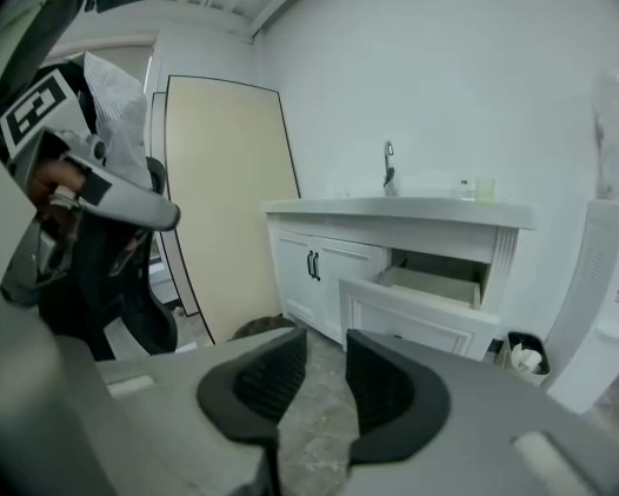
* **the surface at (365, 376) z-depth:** 8.3 cm
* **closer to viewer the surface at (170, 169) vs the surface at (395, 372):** the surface at (395, 372)
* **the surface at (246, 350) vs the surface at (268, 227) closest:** the surface at (246, 350)
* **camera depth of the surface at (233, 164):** 107.1 cm
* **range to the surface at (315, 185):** 122.5 cm
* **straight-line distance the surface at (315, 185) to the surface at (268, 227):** 51.3 cm
